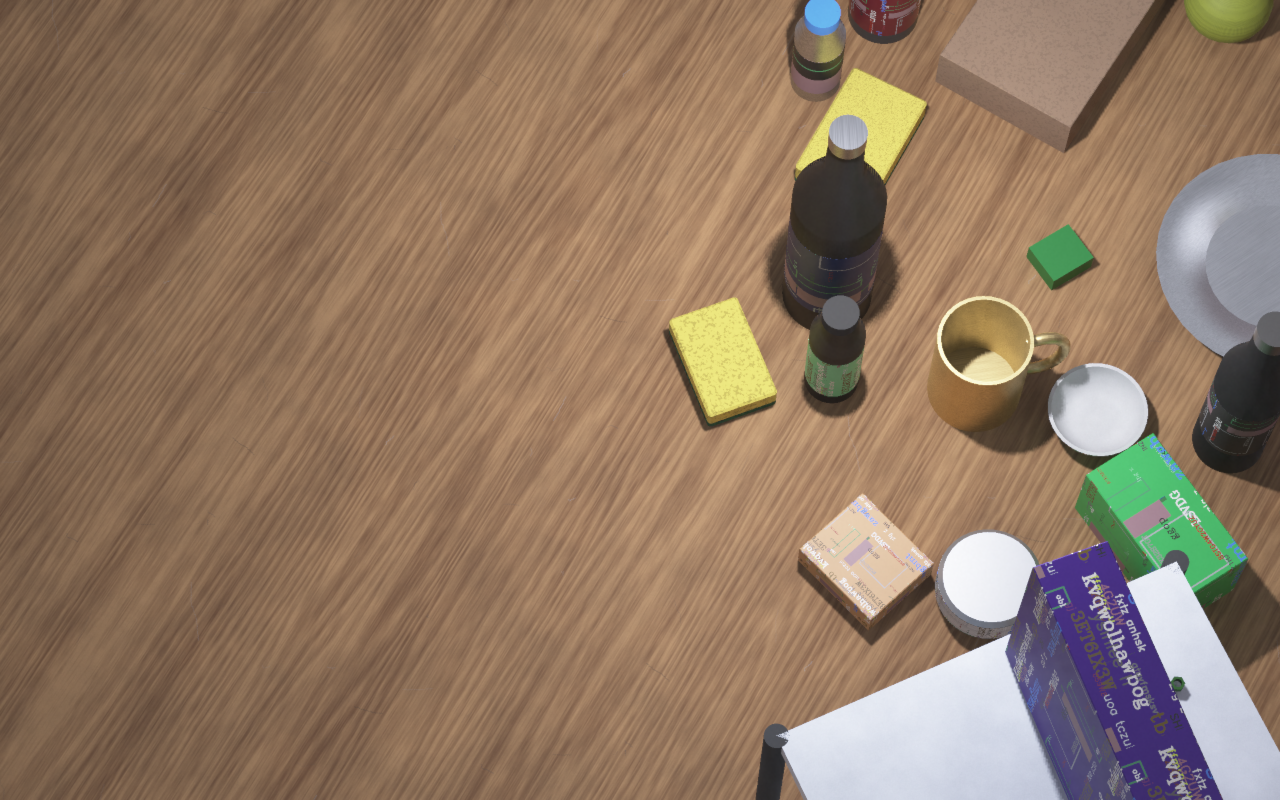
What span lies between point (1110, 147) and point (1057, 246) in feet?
0.385

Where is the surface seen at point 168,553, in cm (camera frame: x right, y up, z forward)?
(-38.7, -12.6, 284.4)

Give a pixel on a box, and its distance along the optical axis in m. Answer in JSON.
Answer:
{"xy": [1159, 520], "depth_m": 2.777}

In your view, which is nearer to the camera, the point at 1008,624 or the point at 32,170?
the point at 1008,624

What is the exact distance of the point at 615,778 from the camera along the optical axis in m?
2.773

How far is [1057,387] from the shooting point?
287.8 cm

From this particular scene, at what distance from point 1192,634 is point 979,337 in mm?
436

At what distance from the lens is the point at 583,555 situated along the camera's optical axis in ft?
9.334

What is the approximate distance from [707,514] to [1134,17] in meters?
0.575

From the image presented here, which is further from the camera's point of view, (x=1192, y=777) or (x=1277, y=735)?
(x=1277, y=735)

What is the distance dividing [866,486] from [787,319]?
0.536 feet

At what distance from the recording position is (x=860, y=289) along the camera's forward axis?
9.371 feet

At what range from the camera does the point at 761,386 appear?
2.876 m

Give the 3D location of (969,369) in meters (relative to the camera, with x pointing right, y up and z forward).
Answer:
(0.276, 0.026, 2.905)

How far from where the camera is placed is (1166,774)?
2.306 meters

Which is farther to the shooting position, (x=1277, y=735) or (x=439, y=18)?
(x=439, y=18)

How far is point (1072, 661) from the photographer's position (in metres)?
2.340

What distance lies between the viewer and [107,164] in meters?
2.978
